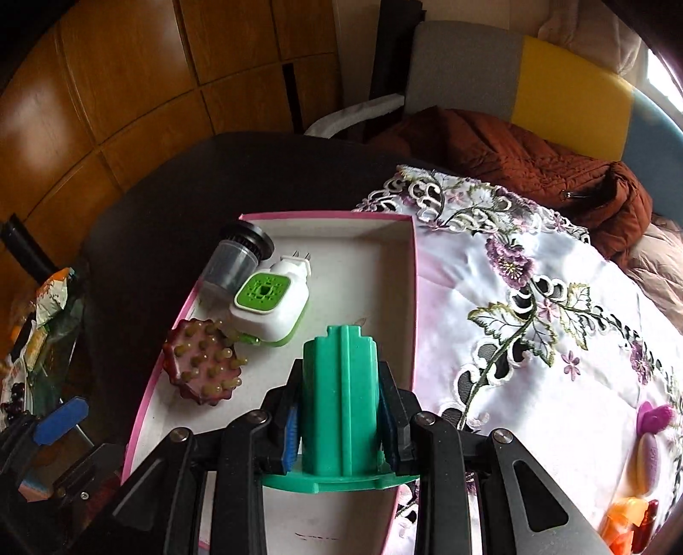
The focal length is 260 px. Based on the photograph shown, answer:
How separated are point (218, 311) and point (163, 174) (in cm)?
53.5

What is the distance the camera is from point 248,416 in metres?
0.076

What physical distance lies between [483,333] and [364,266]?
0.402 feet

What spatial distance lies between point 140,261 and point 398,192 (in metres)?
0.376

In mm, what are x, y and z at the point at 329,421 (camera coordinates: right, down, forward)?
(-3, 42, 84)

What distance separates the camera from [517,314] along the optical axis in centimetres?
20.1

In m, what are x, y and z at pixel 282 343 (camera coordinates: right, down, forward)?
(-0.041, 0.032, 0.182)

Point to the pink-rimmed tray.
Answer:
(410, 273)

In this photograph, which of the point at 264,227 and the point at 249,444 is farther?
the point at 264,227

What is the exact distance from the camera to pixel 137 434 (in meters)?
0.137

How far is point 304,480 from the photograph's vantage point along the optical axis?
71 millimetres

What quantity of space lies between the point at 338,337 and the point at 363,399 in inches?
0.95

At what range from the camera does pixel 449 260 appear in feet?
0.771

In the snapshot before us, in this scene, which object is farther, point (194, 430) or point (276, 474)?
point (194, 430)

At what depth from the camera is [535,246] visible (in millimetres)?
244

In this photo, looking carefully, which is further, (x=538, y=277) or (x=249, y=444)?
(x=538, y=277)

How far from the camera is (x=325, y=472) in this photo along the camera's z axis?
0.248 ft

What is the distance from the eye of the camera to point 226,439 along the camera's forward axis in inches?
2.55

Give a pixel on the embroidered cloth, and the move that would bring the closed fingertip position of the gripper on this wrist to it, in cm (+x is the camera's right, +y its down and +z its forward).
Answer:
[534, 384], offset (15.6, 3.2, 3.1)
